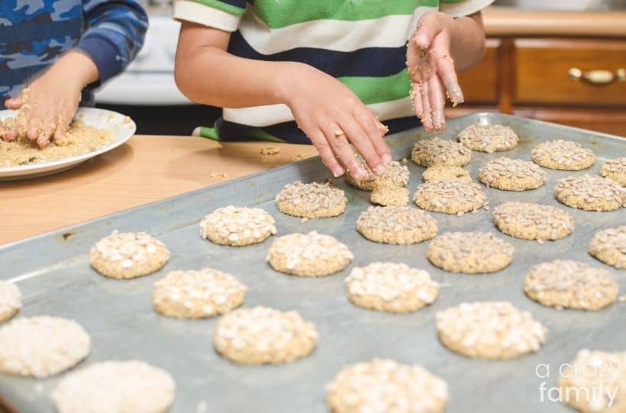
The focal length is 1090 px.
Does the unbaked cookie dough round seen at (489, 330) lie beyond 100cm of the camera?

Nope.

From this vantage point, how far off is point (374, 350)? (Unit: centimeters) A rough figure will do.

64cm.

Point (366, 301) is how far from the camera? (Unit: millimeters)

675mm.

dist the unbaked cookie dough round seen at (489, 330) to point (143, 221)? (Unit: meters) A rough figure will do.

0.26m.

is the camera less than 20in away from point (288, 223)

Nope.

